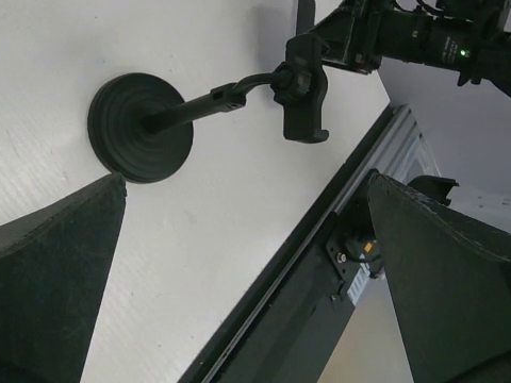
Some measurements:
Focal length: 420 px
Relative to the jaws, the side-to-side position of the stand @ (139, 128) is 10.8 cm to the left.
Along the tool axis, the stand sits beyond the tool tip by 18.3 cm.
